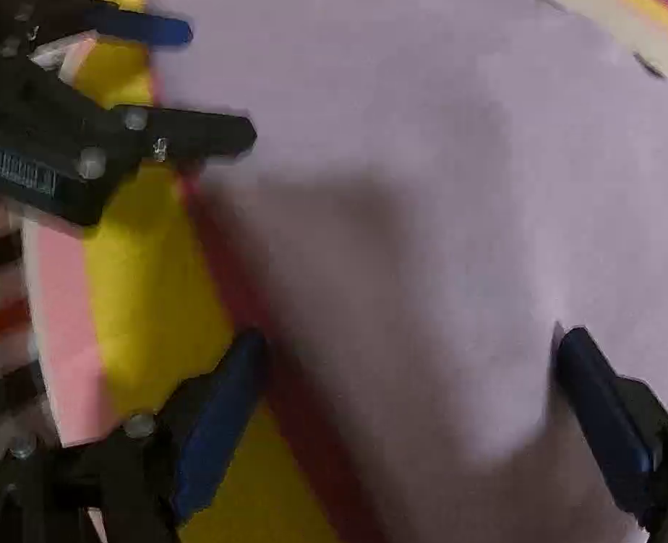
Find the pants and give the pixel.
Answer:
(517,177)

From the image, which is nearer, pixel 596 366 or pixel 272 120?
pixel 596 366

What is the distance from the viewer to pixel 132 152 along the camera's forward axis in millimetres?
113

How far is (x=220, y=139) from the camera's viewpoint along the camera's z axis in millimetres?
143

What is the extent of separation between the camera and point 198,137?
13.7 cm

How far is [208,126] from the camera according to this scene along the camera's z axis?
0.139 metres

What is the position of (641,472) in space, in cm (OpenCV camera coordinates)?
(5.5, 4.0, 6.3)

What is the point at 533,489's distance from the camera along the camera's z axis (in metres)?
0.103

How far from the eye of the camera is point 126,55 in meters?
0.223

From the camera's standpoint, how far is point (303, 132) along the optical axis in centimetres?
16.7

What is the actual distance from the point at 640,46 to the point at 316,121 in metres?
0.218

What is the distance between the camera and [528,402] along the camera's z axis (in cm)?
11.2

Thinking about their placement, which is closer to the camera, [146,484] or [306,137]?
[146,484]

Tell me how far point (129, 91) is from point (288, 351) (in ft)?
0.544

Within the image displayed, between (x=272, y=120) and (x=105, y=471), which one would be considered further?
(x=272, y=120)

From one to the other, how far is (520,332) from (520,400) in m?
0.020

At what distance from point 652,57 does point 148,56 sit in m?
0.303

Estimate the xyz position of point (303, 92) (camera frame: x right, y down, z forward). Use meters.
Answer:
(-0.014, -0.075, 0.179)
